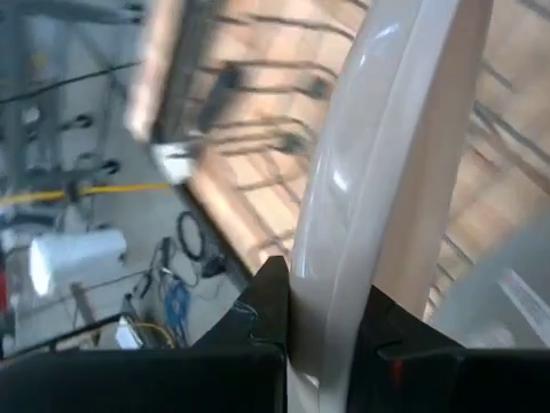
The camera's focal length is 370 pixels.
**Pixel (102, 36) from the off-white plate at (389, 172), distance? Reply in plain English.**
It's about 3.00 m.

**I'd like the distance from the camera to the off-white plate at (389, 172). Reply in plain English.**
About 0.07 m.

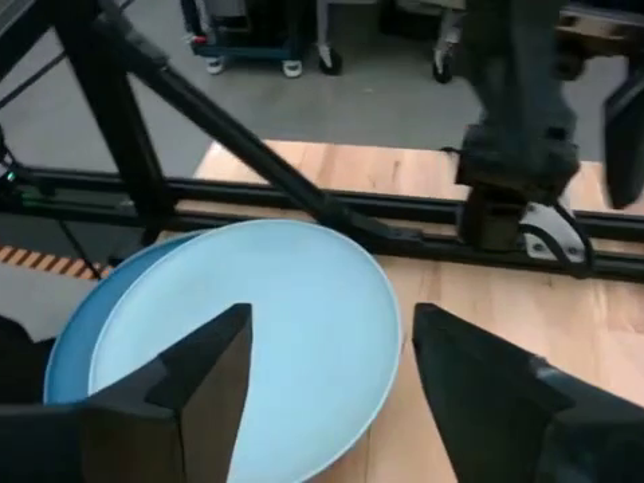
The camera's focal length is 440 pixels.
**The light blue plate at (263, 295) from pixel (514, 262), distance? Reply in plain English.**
It's about 0.25 m.

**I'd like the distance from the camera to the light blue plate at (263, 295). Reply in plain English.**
About 0.42 m.

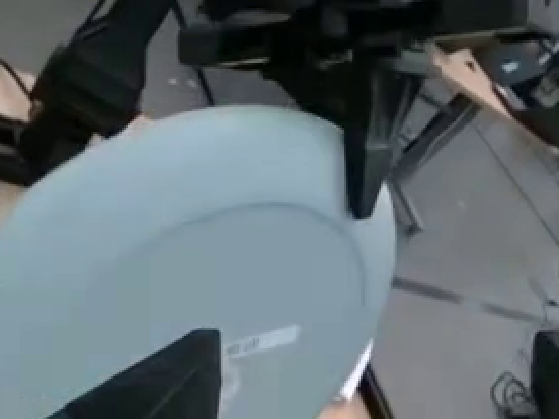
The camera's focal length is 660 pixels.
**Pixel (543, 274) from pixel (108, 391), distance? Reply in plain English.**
It's about 4.54 m.

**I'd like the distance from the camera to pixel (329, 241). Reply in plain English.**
About 0.32 m.

